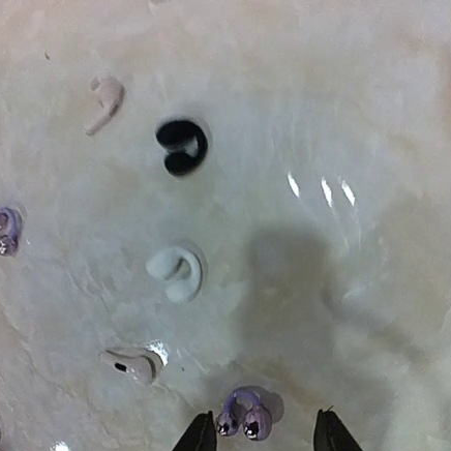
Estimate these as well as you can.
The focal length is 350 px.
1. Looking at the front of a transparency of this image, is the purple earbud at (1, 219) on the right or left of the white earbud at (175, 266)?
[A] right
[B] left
[B] left
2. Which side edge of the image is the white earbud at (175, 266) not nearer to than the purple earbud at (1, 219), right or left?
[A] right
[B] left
[B] left
